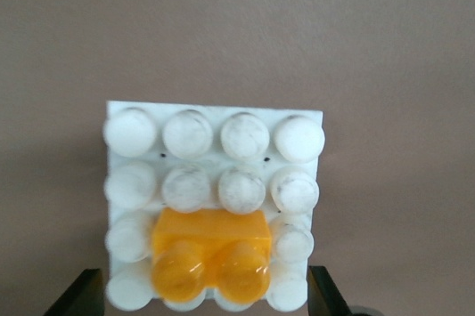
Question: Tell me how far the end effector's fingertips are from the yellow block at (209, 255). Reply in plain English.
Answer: The separation between the fingertips and the yellow block at (209, 255) measures 14 millimetres.

